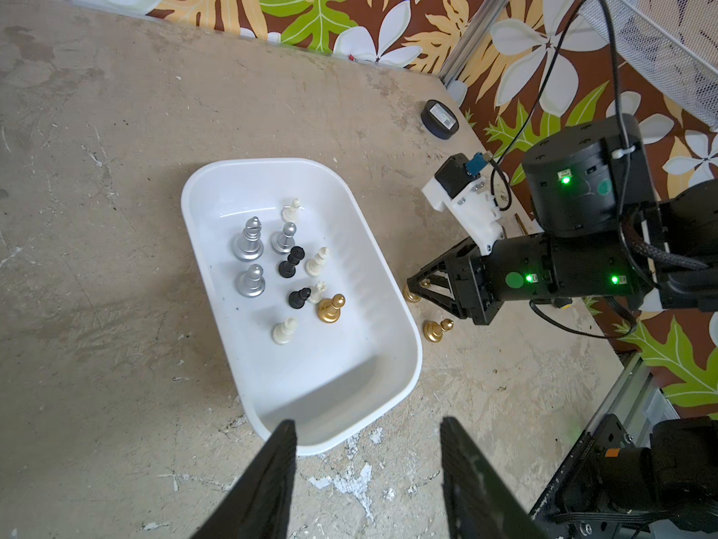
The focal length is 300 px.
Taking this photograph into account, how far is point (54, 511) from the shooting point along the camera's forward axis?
0.198 m

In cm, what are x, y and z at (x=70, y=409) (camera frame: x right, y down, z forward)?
(-19.9, 9.1, 22.0)

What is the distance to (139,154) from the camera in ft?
1.047

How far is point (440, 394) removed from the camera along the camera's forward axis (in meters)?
0.351

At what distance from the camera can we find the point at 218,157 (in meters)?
0.358

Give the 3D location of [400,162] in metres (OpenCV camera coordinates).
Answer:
(0.071, -0.171, 0.509)

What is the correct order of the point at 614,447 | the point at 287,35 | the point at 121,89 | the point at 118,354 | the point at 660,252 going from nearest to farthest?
the point at 660,252
the point at 118,354
the point at 121,89
the point at 614,447
the point at 287,35

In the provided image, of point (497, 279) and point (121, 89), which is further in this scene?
point (121, 89)

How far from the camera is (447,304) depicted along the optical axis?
0.320m

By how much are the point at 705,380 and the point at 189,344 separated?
31.76 inches

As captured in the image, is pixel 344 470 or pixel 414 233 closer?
pixel 344 470

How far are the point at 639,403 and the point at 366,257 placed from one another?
0.568 meters

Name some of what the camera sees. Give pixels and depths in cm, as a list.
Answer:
- storage box (317, 387): 29.3 cm

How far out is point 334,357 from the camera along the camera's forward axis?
313mm

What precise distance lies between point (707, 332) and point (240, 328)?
0.743 metres

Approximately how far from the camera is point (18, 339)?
8.82 inches

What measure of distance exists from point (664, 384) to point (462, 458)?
76.1cm

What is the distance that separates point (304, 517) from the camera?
24.9cm
